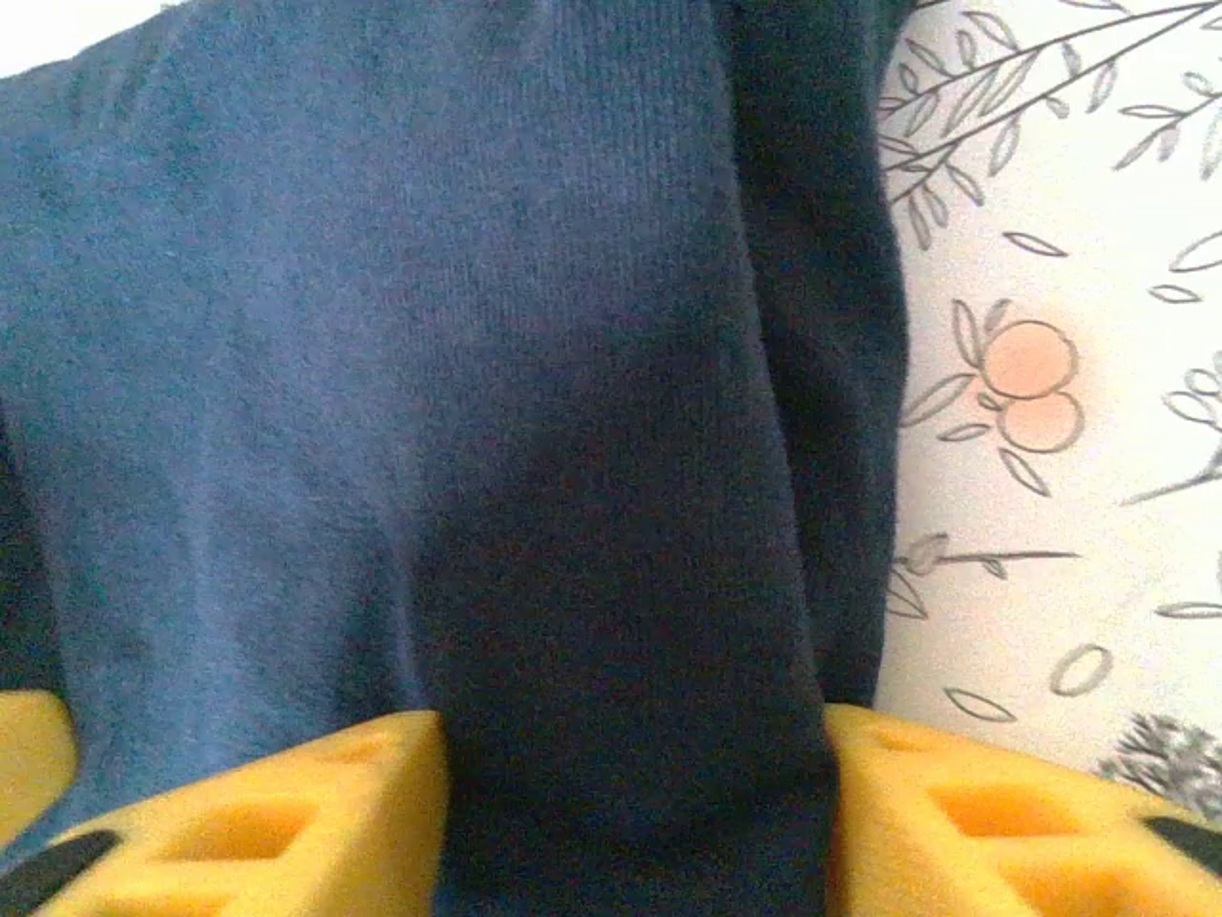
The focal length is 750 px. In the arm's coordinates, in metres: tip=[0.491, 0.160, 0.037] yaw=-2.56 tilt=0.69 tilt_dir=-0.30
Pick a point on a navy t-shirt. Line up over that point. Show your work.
Navy t-shirt: at (451, 358)
Going straight down, the gripper lands at: (626, 742)
Offset right in the picture: about -0.012 m
Offset up in the picture: about 0.047 m
Picture right, in the arm's axes = (cos(yaw), sin(yaw)) = (cos(-2.56), sin(-2.56)) = (-0.836, -0.549)
Picture up, in the arm's axes = (-sin(yaw), cos(yaw)) = (0.549, -0.836)
Move = offset right * picture right + offset up * picture up = -0.012 * (-0.836, -0.549) + 0.047 * (0.549, -0.836) = (0.036, -0.033) m
Target = tip + move = (0.491, 0.160) + (0.036, -0.033) = (0.527, 0.127) m
Length of the move = sqrt(0.036^2 + (-0.033)^2) = 0.049 m
Lined up before moving (within 0.02 m)? 0.049 >= 0.02, so no
